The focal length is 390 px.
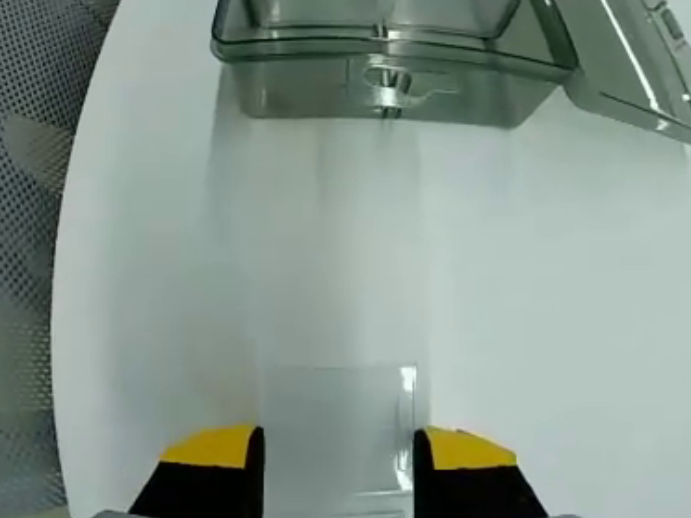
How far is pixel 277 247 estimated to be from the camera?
13.2 cm

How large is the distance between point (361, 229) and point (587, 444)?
0.126 m

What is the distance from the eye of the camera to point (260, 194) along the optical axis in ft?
0.444

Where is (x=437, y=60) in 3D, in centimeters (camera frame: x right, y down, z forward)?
(2.6, -5.6, 9.9)

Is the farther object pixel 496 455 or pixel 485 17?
pixel 485 17

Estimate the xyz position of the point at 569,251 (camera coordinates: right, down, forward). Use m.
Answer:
(0.088, -0.003, 0.137)

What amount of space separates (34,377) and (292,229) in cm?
12.3

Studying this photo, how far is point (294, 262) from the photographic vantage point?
13.2 cm

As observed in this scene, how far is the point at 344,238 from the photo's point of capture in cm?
13.4

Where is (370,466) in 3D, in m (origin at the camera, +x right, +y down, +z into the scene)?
(0.009, 0.071, 0.120)

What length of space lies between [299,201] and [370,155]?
0.031 m

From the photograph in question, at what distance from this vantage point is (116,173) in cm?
13.5

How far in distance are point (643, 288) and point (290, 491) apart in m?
0.165

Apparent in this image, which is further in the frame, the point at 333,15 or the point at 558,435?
the point at 333,15

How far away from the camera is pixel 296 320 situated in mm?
128

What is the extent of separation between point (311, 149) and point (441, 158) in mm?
48

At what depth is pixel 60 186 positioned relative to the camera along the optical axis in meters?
0.139

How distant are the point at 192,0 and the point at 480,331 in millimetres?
196

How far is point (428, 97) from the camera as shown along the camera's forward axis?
0.122 m

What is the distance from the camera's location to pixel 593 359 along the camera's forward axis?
130mm

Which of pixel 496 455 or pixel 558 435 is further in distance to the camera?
pixel 558 435
